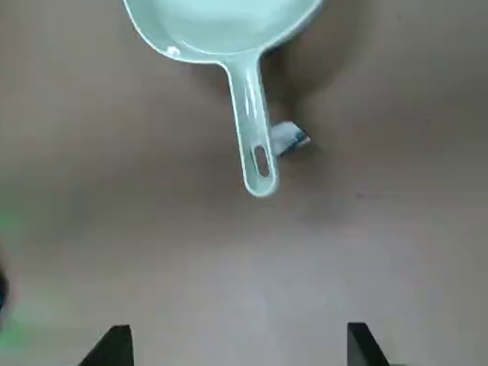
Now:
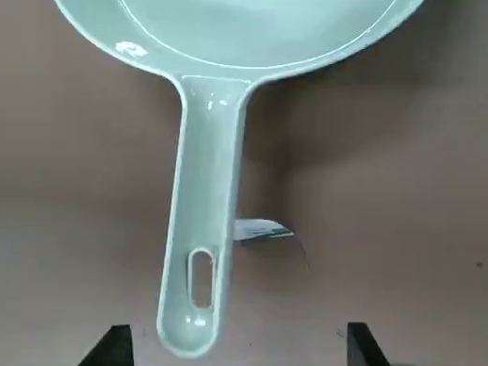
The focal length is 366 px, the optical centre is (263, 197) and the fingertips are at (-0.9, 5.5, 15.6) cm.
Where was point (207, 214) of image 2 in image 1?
[254, 126]
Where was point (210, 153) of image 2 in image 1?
[247, 94]
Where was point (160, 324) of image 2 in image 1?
[247, 185]
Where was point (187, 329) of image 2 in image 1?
[260, 186]
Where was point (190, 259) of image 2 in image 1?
[253, 151]
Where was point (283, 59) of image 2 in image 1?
[273, 37]
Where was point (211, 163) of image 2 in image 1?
[250, 101]
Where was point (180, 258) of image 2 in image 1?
[248, 153]
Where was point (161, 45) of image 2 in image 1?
[204, 53]
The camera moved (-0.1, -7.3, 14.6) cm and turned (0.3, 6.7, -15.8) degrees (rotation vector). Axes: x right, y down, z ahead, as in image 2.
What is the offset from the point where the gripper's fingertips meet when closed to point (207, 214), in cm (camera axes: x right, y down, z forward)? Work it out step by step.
Match in image 1: (254, 126)
Lens distortion: small
Without the rotation = (254, 126) rotated by (-0.3, -6.7, 15.8) degrees = (231, 122)
Parallax in y = 122 - 214 = -92 px
Pixels from centre = 122 - 197 = -75 px
Depth = (focal length · move down - pixels from centre · move ahead) / parallax = (366 · (-7.3) - (-75) · 14.6) / (-92) = (-2671.8 - (-1095)) / (-92) = -1576.8 / (-92) = 17.1 cm
Right of the camera = (x - centre x) · depth / focal length = (207 - 263) · 17.1 / 366 = -2.6 cm
Down from the camera = (y - centre y) · depth / focal length = (214 - 197) · 17.1 / 366 = 0.8 cm
From the fingertips = (right, down, depth) - fingertips = (-2.6, 0.8, 17.1) - (-0.9, 5.5, 15.6) = (-1.7, -4.7, 1.5) cm
Would closing now pinch that exact spot? no
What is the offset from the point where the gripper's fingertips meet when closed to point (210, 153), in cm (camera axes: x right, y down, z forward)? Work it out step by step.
Match in image 1: (247, 94)
Lens distortion: small
Without the rotation = (247, 94) rotated by (-0.3, -6.7, 15.8) degrees = (233, 89)
Parallax in y = 89 - 153 = -64 px
Pixels from centre = 89 - 197 = -108 px
Depth = (focal length · move down - pixels from centre · move ahead) / parallax = (366 · (-7.3) - (-108) · 14.6) / (-64) = (-2671.8 - (-1576.8)) / (-64) = -1095 / (-64) = 17.1 cm
Right of the camera = (x - centre x) · depth / focal length = (210 - 263) · 17.1 / 366 = -2.5 cm
Down from the camera = (y - centre y) · depth / focal length = (153 - 197) · 17.1 / 366 = -2.1 cm
From the fingertips = (right, down, depth) - fingertips = (-2.5, -2.1, 17.1) - (-0.9, 5.5, 15.6) = (-1.6, -7.6, 1.5) cm
Would closing now pinch that exact spot? no
